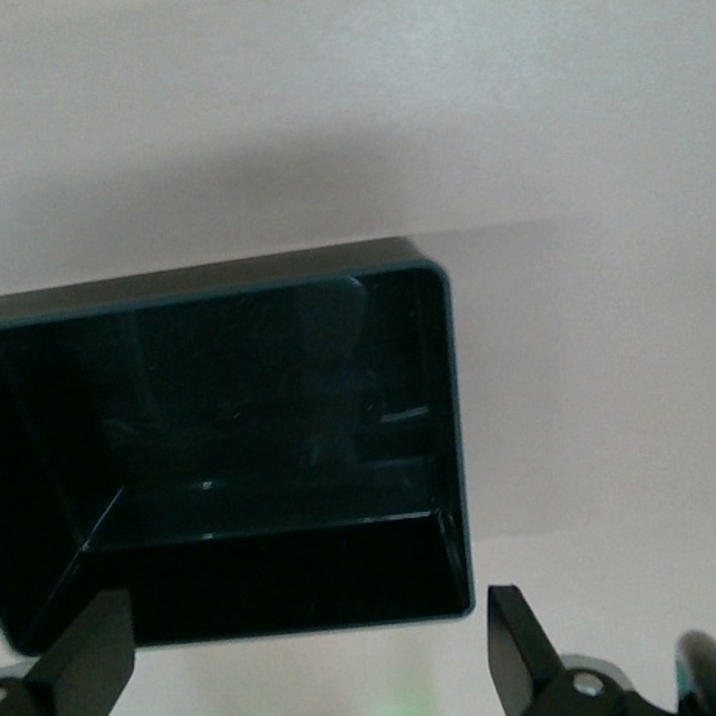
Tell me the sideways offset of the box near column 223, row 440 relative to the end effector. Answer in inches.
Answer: left 3.1 inches
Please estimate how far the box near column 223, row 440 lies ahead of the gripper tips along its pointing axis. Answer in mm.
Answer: 280 millimetres
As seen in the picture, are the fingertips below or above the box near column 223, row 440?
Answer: below
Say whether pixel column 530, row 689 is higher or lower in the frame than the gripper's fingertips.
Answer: lower
